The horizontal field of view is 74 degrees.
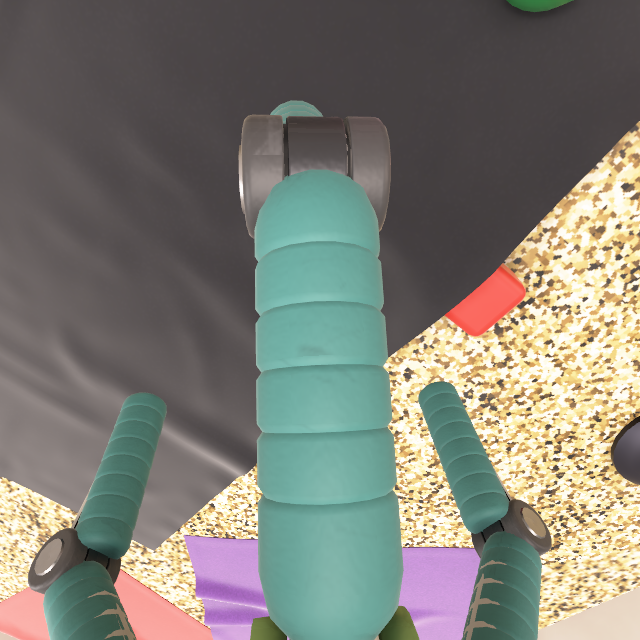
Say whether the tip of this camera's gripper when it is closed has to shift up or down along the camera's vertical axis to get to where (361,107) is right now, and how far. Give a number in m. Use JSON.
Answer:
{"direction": "up", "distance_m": 0.139}

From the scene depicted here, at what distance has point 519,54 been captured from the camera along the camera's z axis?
25.0cm

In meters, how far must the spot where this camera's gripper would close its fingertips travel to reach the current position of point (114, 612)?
0.079

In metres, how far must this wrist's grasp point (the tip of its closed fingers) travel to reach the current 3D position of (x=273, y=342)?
0.090

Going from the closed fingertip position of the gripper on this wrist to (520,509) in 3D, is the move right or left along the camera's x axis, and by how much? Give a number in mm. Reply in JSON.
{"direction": "right", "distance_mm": 61}

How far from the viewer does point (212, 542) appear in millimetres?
509

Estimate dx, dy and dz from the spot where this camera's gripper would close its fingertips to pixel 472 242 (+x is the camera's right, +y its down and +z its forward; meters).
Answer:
(0.106, -0.054, 0.145)

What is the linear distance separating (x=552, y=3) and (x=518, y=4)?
0.83 inches

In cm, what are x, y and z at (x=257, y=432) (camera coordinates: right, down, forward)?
(-6.1, 10.9, 41.3)

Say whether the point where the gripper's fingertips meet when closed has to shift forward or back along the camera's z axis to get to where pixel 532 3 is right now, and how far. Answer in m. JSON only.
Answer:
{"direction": "forward", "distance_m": 0.092}

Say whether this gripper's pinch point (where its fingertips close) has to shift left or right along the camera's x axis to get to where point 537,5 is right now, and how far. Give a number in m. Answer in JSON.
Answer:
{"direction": "right", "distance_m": 0.122}

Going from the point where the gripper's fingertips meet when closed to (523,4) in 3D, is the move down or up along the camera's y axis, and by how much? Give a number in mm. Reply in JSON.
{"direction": "up", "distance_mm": 174}

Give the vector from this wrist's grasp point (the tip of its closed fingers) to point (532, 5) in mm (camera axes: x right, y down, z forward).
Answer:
(120, -170, 95)

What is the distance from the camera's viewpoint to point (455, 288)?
28.2 centimetres

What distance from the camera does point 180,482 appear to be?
46.3cm

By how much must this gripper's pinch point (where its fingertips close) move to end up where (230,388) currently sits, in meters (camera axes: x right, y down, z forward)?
(-0.075, 0.059, 0.262)

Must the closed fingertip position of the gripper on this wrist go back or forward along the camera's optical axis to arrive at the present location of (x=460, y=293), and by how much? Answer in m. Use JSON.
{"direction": "forward", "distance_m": 0.152}

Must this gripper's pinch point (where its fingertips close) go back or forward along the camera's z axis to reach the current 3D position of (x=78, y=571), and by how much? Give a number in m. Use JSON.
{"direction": "back", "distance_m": 0.033}
